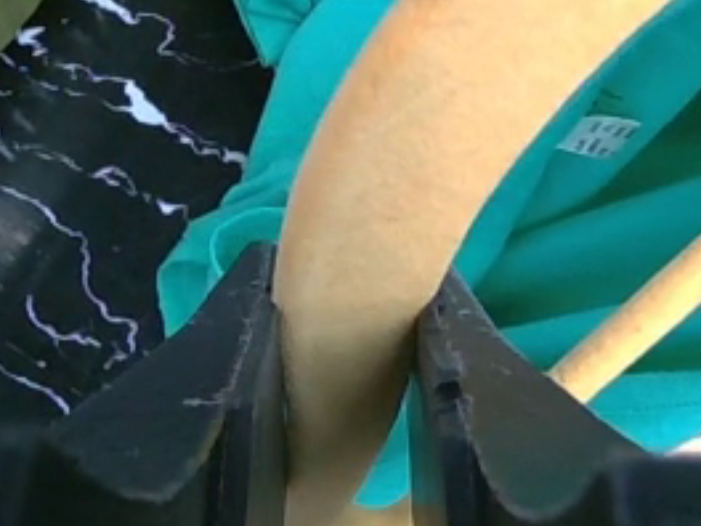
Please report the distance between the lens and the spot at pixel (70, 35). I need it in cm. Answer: Around 51.7 cm
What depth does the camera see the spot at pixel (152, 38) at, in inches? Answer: Around 20.4 in
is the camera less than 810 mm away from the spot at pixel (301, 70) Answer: Yes
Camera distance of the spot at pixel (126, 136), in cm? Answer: Around 50.7 cm
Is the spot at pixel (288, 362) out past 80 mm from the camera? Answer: Yes
